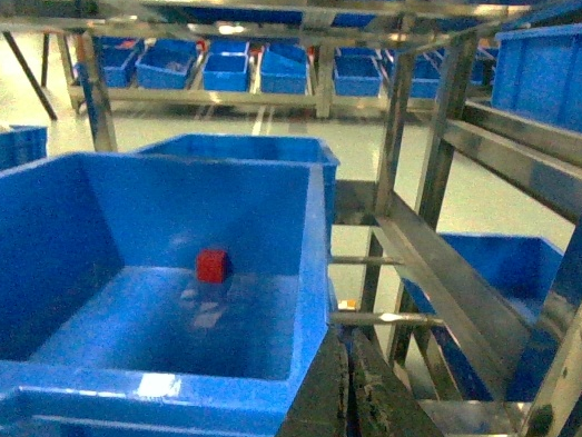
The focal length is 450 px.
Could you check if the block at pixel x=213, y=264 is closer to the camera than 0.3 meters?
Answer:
no
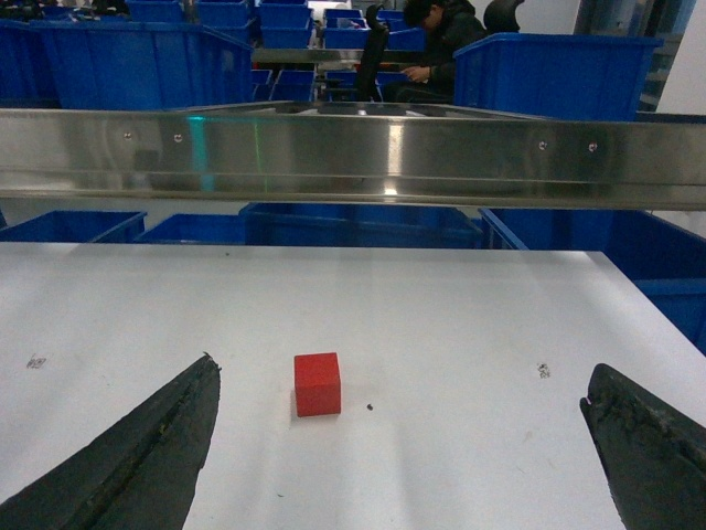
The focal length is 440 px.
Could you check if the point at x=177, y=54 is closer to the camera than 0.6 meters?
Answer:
no
